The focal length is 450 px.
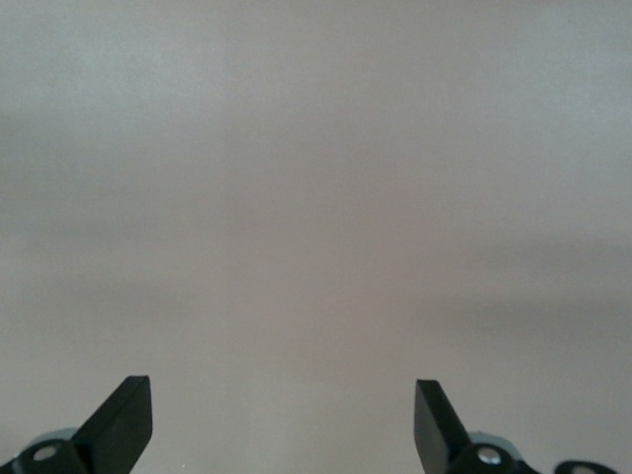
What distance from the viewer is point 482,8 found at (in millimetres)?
481

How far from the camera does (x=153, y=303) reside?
23.23 inches

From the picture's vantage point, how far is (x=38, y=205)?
571 millimetres

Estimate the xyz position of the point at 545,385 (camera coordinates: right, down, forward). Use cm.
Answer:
(29.3, 18.9, 57.4)

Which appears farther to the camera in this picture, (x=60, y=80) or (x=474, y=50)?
(x=60, y=80)

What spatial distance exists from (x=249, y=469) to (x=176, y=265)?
31.0 centimetres

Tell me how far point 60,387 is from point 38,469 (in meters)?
0.626

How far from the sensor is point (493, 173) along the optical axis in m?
0.520

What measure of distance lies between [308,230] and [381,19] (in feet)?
0.838

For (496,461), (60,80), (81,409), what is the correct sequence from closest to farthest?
(496,461) < (60,80) < (81,409)

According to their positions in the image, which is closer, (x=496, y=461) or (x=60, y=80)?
(x=496, y=461)

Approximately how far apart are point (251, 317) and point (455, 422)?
481mm

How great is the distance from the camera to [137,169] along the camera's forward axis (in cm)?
55.1

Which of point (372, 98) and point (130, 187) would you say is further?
point (130, 187)

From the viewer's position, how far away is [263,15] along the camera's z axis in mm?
500

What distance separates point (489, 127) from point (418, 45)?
122 millimetres

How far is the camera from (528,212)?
0.527 m

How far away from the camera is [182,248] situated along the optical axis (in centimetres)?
57.0

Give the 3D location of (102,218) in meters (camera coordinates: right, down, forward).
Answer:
(-0.271, -0.023, 0.569)

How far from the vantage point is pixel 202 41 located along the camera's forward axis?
0.511 metres

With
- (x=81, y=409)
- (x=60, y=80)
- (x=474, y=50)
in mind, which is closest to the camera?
(x=474, y=50)

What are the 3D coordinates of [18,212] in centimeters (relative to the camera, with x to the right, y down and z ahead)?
(-38.4, -3.2, 57.5)

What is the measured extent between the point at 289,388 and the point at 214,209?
0.843 ft
